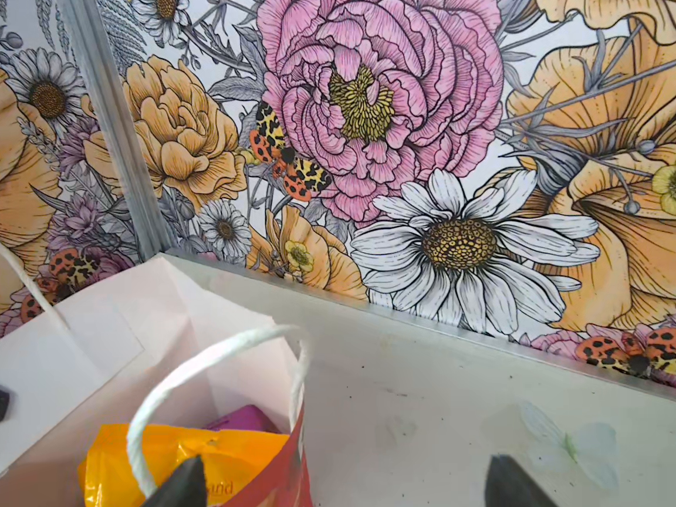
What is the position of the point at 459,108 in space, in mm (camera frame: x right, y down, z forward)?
(148, -165, 476)

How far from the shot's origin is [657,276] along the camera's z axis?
1.509 ft

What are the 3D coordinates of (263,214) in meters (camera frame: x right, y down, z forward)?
(-0.133, -0.064, 0.710)

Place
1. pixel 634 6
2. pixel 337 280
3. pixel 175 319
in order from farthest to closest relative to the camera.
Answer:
pixel 337 280, pixel 634 6, pixel 175 319

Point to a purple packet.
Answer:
(240,421)

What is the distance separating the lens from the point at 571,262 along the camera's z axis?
19.62 inches

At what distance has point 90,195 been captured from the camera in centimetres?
74.0

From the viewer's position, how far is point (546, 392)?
0.499 meters

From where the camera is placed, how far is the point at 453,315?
0.623m

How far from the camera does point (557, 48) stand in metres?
0.406

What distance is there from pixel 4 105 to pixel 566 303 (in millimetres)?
855

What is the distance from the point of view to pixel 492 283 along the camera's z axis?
1.851ft

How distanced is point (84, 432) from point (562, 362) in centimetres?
56.6

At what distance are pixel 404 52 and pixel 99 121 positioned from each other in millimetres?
572

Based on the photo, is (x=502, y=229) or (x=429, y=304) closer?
(x=502, y=229)

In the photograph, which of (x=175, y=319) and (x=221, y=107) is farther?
(x=221, y=107)

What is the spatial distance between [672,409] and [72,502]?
62.1 cm

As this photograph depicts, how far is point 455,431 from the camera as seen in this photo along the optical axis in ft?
1.524
